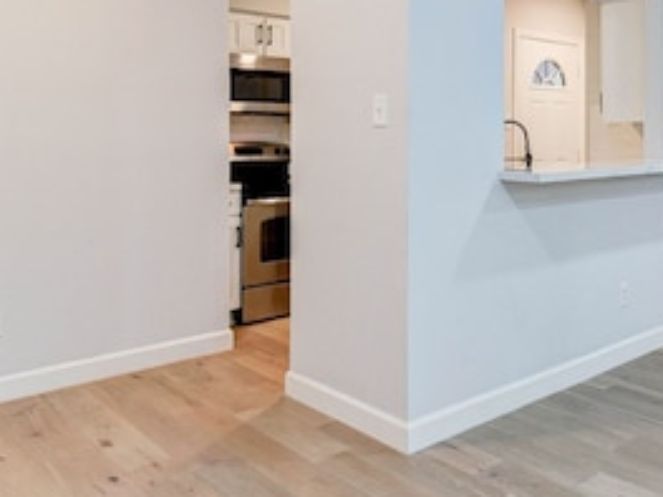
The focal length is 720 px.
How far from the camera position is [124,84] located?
354 centimetres

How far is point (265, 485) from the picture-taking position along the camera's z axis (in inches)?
103

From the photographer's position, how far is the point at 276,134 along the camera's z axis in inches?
209

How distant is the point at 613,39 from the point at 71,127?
9.94 ft

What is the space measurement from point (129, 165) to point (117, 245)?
15.8 inches

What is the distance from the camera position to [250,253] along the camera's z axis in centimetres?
464

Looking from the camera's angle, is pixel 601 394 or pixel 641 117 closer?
pixel 601 394

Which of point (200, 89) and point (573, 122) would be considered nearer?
point (200, 89)

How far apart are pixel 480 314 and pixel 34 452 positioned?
180 centimetres

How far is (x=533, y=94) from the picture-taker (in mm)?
5758

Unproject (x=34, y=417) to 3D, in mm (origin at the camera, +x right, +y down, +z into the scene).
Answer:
(-1236, 682, 3249)

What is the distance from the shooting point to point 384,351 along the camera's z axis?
291 cm

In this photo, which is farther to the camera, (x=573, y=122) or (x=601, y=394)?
(x=573, y=122)

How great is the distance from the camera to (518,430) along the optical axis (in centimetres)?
302

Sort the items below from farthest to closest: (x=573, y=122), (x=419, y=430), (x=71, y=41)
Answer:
(x=573, y=122) → (x=71, y=41) → (x=419, y=430)

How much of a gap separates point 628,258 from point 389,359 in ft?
5.36

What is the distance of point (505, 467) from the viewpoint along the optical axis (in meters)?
2.69

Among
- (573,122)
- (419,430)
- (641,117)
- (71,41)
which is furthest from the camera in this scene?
(573,122)

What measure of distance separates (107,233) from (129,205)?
0.17m

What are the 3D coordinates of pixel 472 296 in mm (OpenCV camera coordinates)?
(588, 183, 2987)

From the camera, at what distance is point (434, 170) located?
9.10 ft

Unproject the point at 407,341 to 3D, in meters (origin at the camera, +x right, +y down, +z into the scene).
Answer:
(0.30, 0.34, 2.81)

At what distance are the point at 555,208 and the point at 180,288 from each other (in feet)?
6.43
